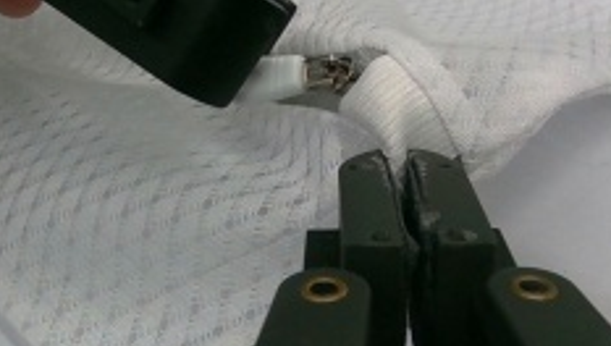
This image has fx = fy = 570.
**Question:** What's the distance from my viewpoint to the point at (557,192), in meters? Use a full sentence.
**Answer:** The distance between the lens and the point at (557,192) is 0.15 meters.

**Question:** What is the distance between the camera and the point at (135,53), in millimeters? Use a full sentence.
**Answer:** Along the camera's viewing axis, the point at (135,53) is 105 millimeters out.

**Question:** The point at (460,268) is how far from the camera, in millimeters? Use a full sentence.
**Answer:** From the lens, the point at (460,268) is about 74 millimeters away.

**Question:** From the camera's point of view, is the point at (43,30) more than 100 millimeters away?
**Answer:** Yes

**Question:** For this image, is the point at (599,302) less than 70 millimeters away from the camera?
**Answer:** No

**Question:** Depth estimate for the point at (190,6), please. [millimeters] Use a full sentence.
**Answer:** The z-distance from the camera to the point at (190,6) is 100 millimeters.

